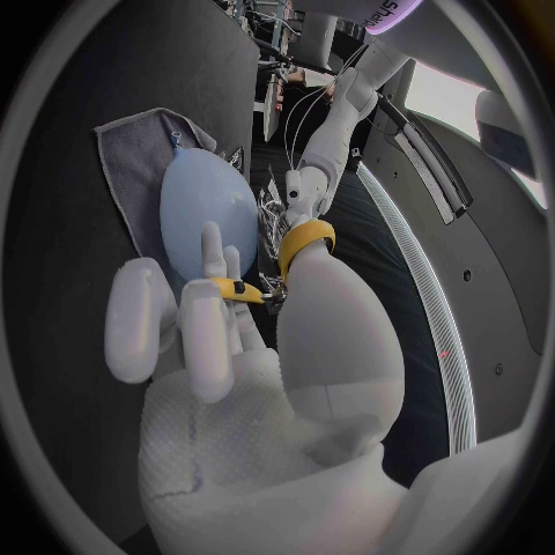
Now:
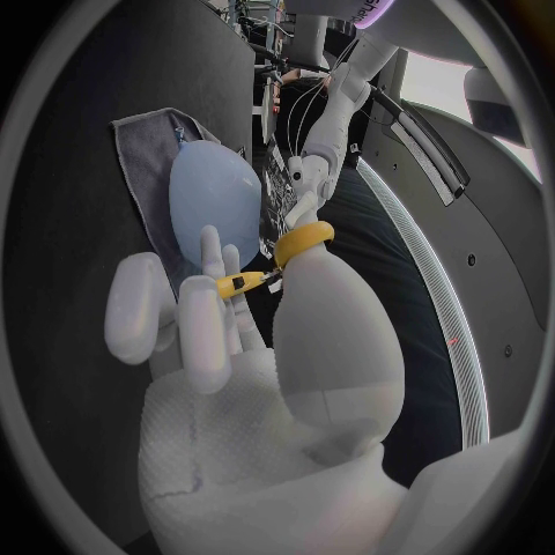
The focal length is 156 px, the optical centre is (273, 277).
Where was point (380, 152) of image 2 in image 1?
[382, 158]
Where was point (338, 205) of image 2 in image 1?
[337, 209]
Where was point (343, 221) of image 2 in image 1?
[342, 227]
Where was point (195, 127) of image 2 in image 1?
[189, 128]
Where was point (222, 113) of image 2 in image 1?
[221, 112]
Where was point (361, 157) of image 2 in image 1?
[362, 162]
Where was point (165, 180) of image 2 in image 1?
[156, 188]
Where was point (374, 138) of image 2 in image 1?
[376, 144]
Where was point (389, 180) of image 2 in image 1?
[389, 188]
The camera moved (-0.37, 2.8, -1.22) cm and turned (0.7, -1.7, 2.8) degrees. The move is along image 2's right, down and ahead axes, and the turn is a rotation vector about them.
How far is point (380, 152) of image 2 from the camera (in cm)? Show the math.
In image 1: (382, 158)
Lens distortion: too large to triangulate
Estimated depth ≈ 169.3 cm
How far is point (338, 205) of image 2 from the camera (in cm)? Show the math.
In image 1: (337, 209)
Lens distortion: too large to triangulate
Estimated depth ≈ 151.3 cm
